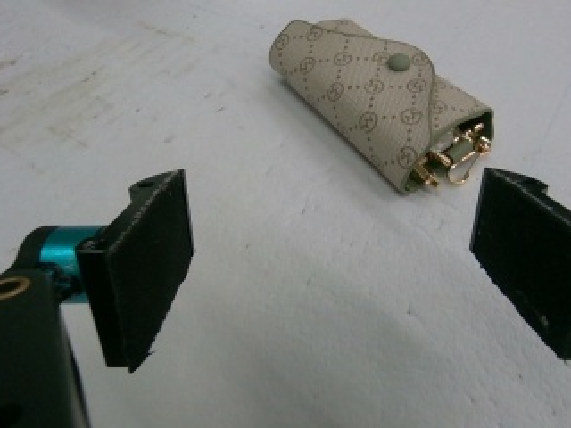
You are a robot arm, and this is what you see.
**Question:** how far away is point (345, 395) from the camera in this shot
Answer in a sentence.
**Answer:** By my estimate, point (345, 395) is 12.2 cm from the camera.

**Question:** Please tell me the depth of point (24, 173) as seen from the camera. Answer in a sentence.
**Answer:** The camera is separated from point (24, 173) by 18.3 cm.

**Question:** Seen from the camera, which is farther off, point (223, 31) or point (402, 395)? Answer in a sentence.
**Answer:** For point (223, 31) versus point (402, 395), the deeper object is point (223, 31).

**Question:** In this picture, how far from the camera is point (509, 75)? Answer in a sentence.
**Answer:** Looking through the camera, point (509, 75) is about 22.1 cm away.

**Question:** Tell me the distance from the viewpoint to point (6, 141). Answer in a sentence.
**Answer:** From the lens, point (6, 141) is about 19.6 cm away.

